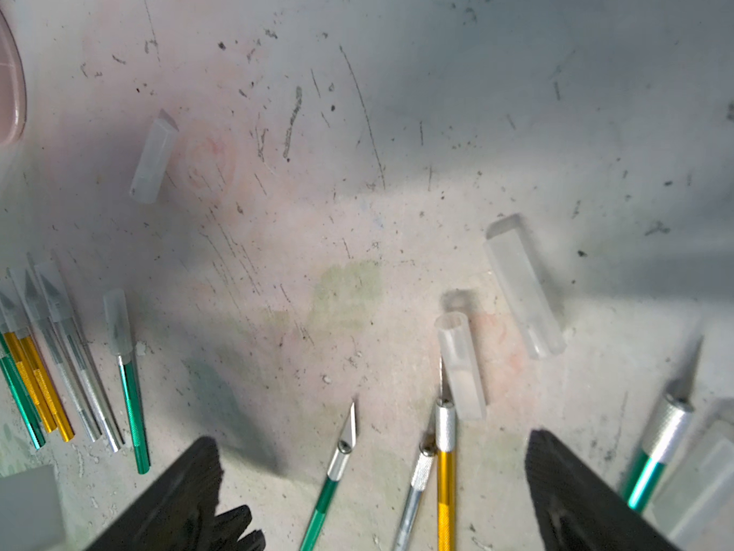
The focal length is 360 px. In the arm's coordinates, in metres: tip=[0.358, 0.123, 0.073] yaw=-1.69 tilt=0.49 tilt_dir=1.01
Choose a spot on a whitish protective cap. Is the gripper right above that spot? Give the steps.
Whitish protective cap: pixel (161, 139)
Where the gripper would land: (433, 336)
Error right in the image ≈ -0.146 m
Error up in the image ≈ 0.072 m
Image right, in the arm's axes = (cos(yaw), sin(yaw)) = (cos(-1.69), sin(-1.69)) = (-0.119, -0.993)
Image up, in the arm's axes = (-sin(yaw), cos(yaw)) = (0.993, -0.119)
Move = error right × image right + error up × image up = -0.146 × (-0.119, -0.993) + 0.072 × (0.993, -0.119) = (0.089, 0.136) m
Goal = tip + move = (0.358, 0.123) + (0.089, 0.136) = (0.447, 0.259) m
Distance to move = √(0.089² + 0.136²) = 0.163 m
Lined up (within 0.02 m)? 0.163 ≥ 0.02, so no
